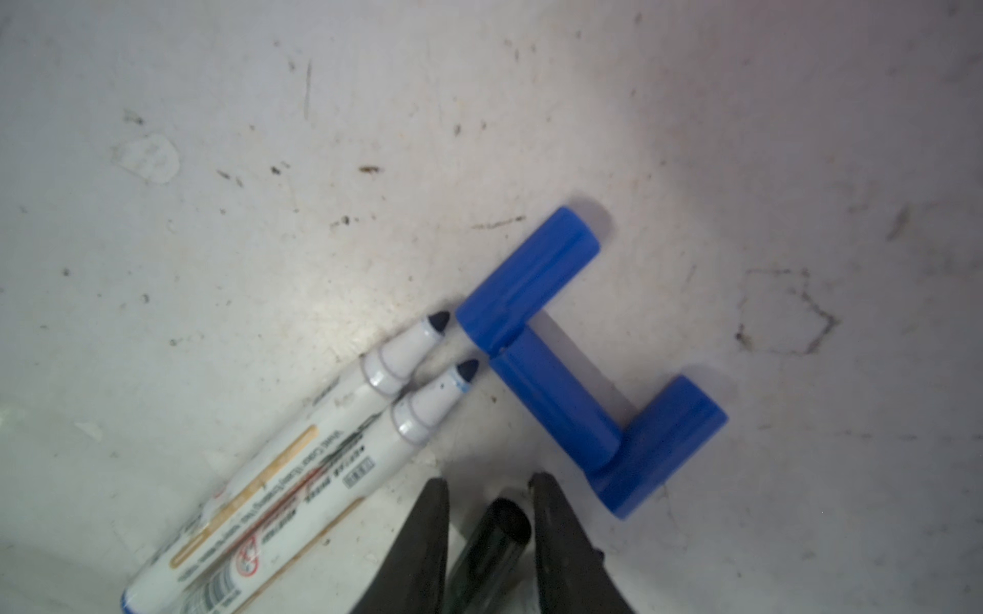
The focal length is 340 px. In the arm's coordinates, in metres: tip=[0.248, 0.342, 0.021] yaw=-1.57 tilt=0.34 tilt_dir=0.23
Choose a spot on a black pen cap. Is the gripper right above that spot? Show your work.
Black pen cap: at (494, 537)
Going straight down, the gripper lands at: (483, 485)
Error right in the image ≈ 0.003 m
Error up in the image ≈ -0.006 m
Image right, in the arm's axes = (cos(yaw), sin(yaw)) = (cos(-1.57), sin(-1.57)) = (0.001, -1.000)
Image up, in the arm's axes = (-sin(yaw), cos(yaw)) = (1.000, 0.001)
Move = error right × image right + error up × image up = 0.003 × (0.001, -1.000) + (-0.006) × (1.000, 0.001) = (-0.006, -0.003) m
New position = tip + move = (0.248, 0.342) + (-0.006, -0.003) = (0.242, 0.339) m
Distance to move = √((-0.006)² + (-0.003)²) = 0.007 m
Lined up (within 0.02 m)? 0.007 < 0.02, so yes
